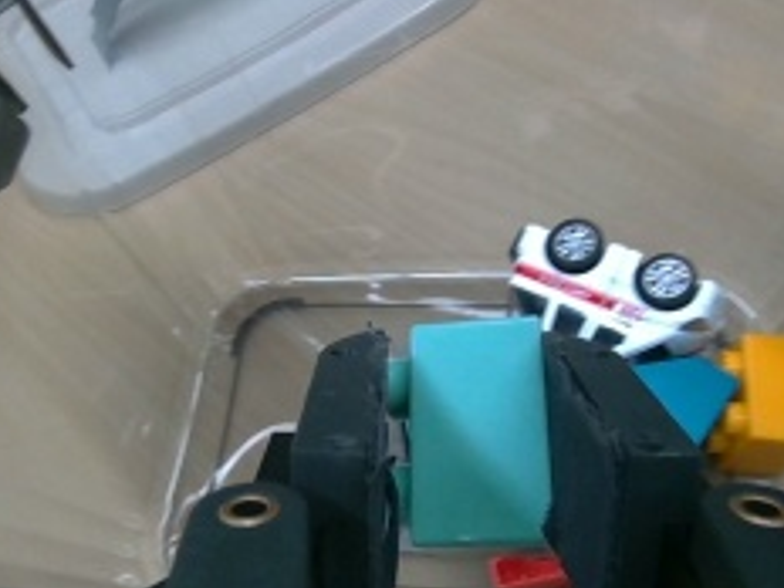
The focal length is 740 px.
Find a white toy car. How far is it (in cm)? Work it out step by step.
Location: (609, 295)
Opposite edges: (510, 256), (724, 330)
Apparent size = √((724 − 510)² + (330 − 256)²) = 226 px
Actual size ≈ 6.5 cm
Depth = focal length × actual size / apparent size = 740 × 6.5 / 226 = 21.3 cm
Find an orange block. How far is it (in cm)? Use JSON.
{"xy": [768, 437], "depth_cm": 19.5}
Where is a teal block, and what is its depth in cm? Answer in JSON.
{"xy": [478, 386], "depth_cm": 10.1}
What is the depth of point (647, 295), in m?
0.21
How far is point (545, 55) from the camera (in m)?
0.32
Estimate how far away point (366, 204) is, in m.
0.30
